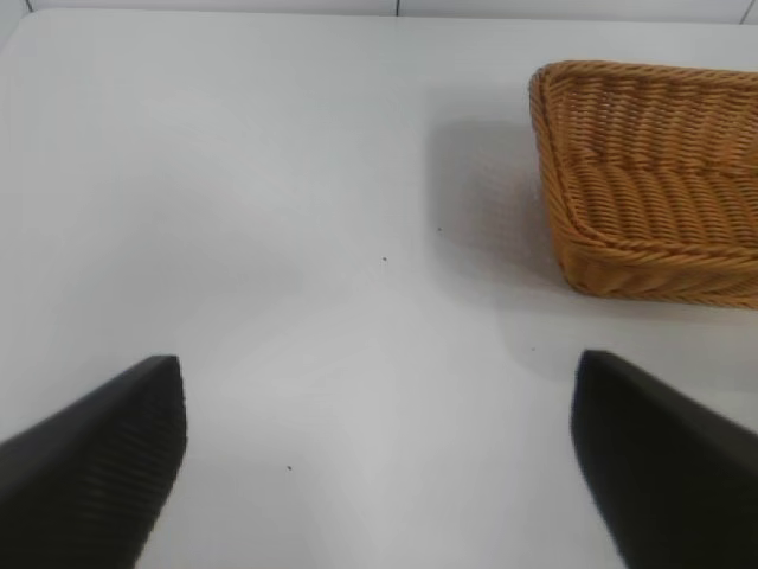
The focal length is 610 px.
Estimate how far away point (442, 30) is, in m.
0.65
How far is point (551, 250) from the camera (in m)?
0.47
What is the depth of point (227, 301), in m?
0.43
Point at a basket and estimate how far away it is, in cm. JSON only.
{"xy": [616, 254], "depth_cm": 36.6}
